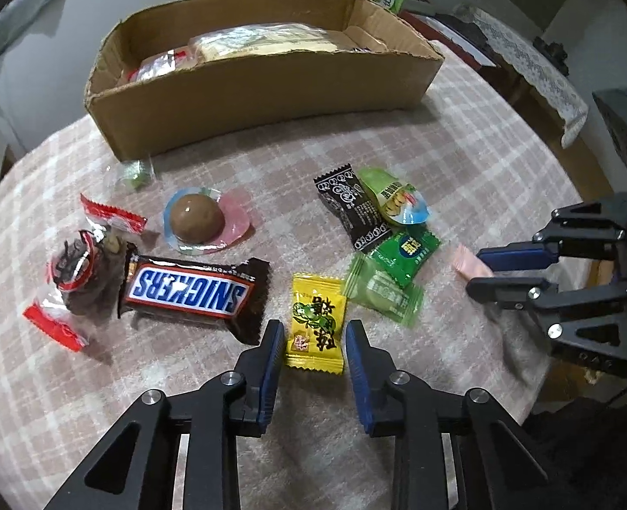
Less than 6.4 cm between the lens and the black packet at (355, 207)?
Nope

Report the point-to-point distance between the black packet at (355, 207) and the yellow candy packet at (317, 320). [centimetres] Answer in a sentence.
The distance of the black packet at (355, 207) from the yellow candy packet at (317, 320) is about 6.6 cm.

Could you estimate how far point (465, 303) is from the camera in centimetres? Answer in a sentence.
Measured from the camera, point (465, 303) is 14.9 cm away.

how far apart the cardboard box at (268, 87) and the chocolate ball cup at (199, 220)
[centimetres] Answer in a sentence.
The cardboard box at (268, 87) and the chocolate ball cup at (199, 220) are 8.9 cm apart.

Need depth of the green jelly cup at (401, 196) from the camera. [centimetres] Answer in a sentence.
The z-distance from the camera to the green jelly cup at (401, 196) is 14.4 cm.

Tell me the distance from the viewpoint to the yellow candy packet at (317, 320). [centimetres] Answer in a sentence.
Judging by eye, the yellow candy packet at (317, 320) is 12.5 cm from the camera.

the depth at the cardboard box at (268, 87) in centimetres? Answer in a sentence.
Looking through the camera, the cardboard box at (268, 87) is about 13.7 cm away.

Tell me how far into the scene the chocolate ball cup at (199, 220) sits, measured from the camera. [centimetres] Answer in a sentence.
Along the camera's viewing axis, the chocolate ball cup at (199, 220) is 12.8 cm out.

